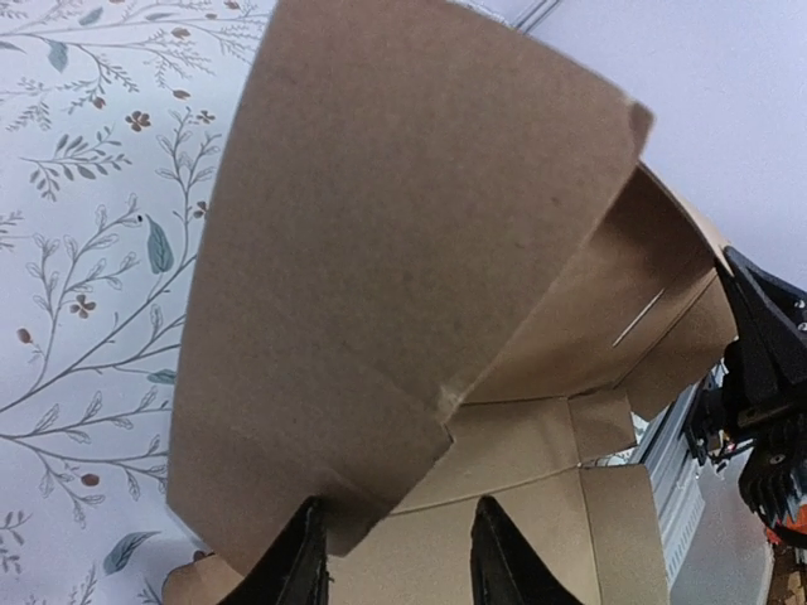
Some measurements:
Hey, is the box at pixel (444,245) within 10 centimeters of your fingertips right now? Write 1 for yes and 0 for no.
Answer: 1
